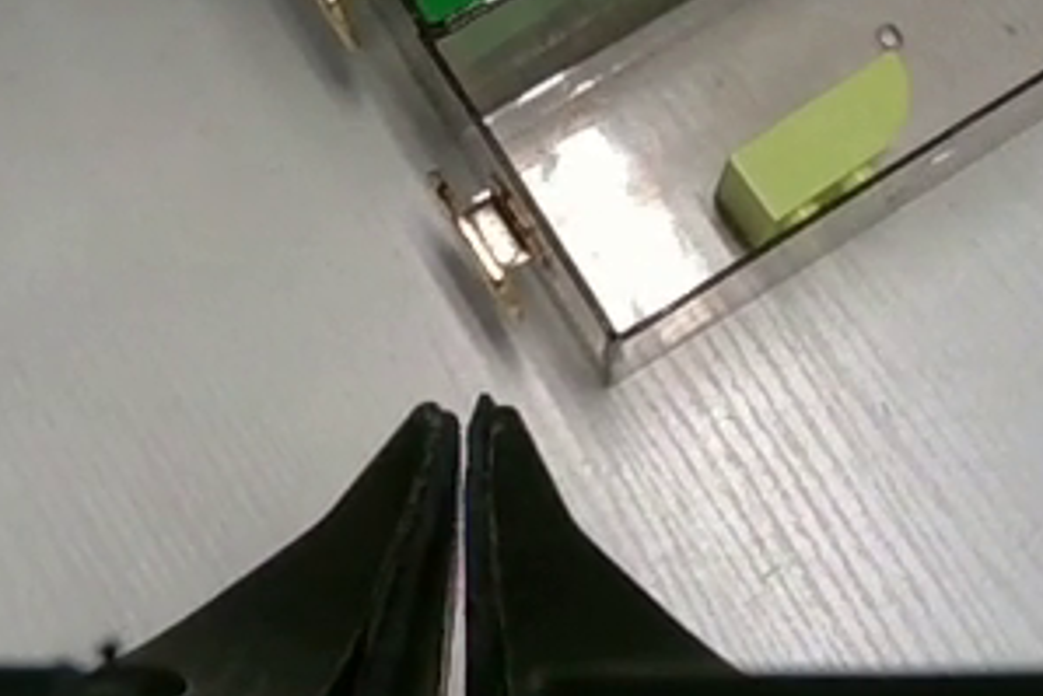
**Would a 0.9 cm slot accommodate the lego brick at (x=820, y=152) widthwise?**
No

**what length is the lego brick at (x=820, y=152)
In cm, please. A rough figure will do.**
At full length, the lego brick at (x=820, y=152) measures close to 5 cm.

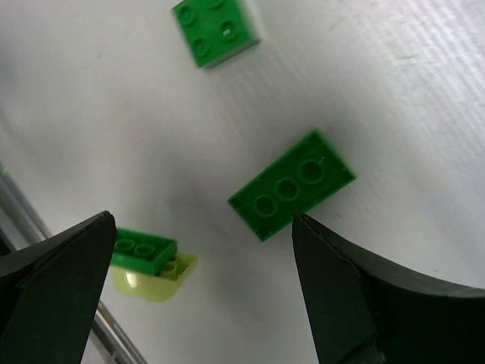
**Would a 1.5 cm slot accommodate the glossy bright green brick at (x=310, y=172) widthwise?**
No

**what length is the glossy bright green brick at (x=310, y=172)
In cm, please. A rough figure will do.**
At full length, the glossy bright green brick at (x=310, y=172) measures close to 6 cm.

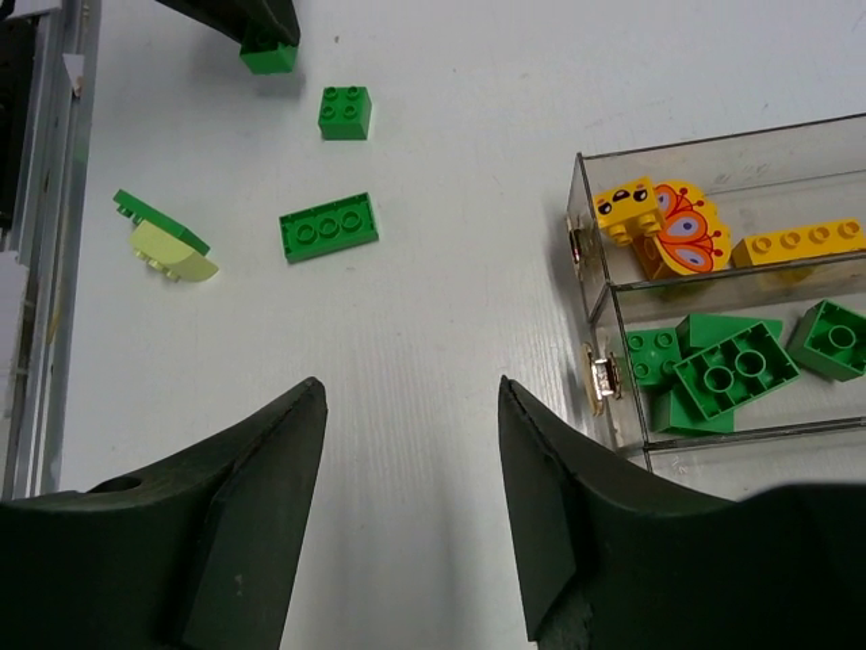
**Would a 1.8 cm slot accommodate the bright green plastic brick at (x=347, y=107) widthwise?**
No

